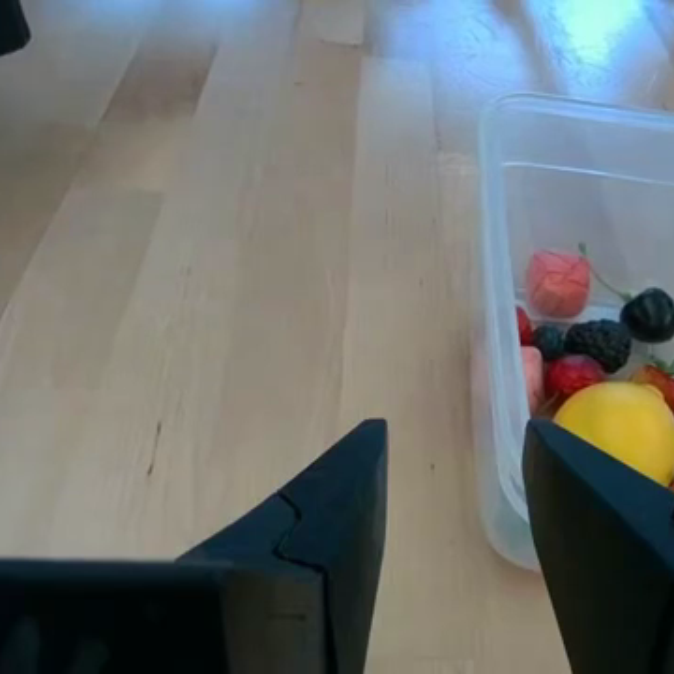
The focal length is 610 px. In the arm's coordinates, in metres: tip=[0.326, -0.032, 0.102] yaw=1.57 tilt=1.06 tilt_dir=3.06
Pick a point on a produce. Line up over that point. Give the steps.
Produce: pixel (607, 366)
Spot straight below the gripper: (370, 632)
Gap right in the image ≈ 0.102 m
Gap up in the image ≈ 0.111 m
Image right, in the arm's axes = (cos(yaw), sin(yaw)) = (cos(1.57), sin(1.57)) = (0.001, 1.000)
Image up, in the arm's axes = (-sin(yaw), cos(yaw)) = (-1.000, 0.001)
Move = gap right × image right + gap up × image up = 0.102 × (0.001, 1.000) + 0.111 × (-1.000, 0.001) = (-0.111, 0.102) m
Goal = tip + move = (0.326, -0.032) + (-0.111, 0.102) = (0.215, 0.070) m
Length of the move = √((-0.111)² + 0.102²) = 0.151 m
Lined up already (within 0.02 m)? 0.151 ≥ 0.02, so no
